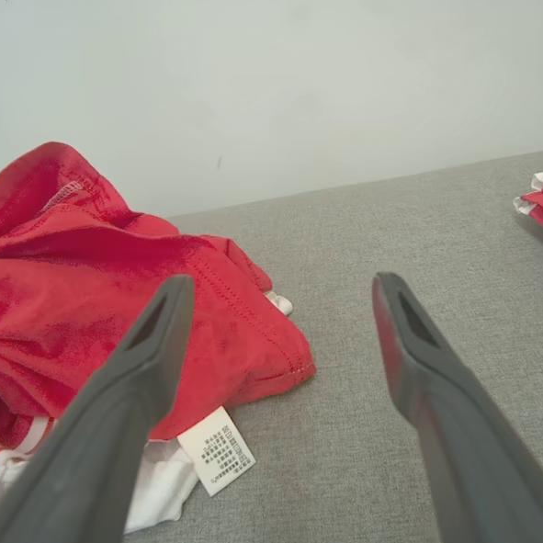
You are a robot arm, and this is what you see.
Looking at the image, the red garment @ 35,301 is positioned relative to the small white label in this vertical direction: up.
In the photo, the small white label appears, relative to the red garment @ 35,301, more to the right.
